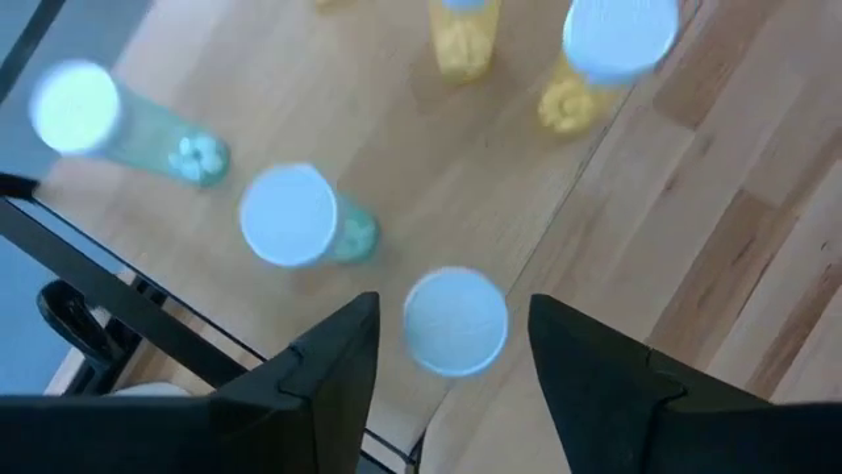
1. How much do the fingers need to go left or right to get in line with the cap seen at <287, 204>?
4.5 cm left.
2. What's the distance between the gripper's fingertips and the bottle seen at <461, 37>?
9.4 cm.
3. If the gripper moves 2.4 cm in the direction it points, is it still short of the cap seen at <287, 204>, or not?
No.
4. Gripper-frame vertical error to the cap seen at <287, 204>?
2.6 cm up.
